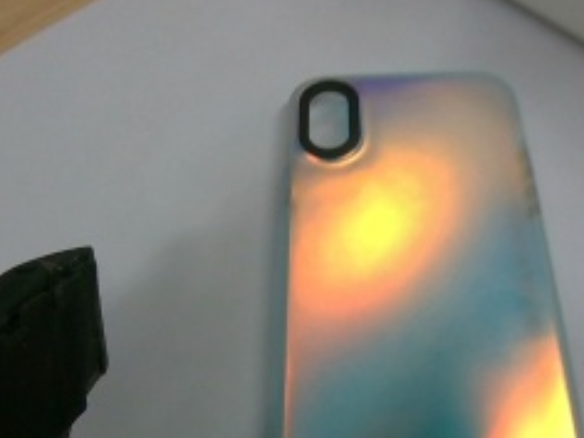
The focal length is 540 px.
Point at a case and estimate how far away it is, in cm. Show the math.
Pixel: (424, 322)
Endpoints: (283, 310), (558, 310)
Apparent size = 558 - 283 = 275 px
Actual size: about 7.5 cm
Distance = focal length * actual size / apparent size = 540 * 7.5 / 275 = 14.7 cm
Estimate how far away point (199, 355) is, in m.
0.148
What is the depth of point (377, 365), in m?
0.140
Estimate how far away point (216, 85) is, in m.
0.193
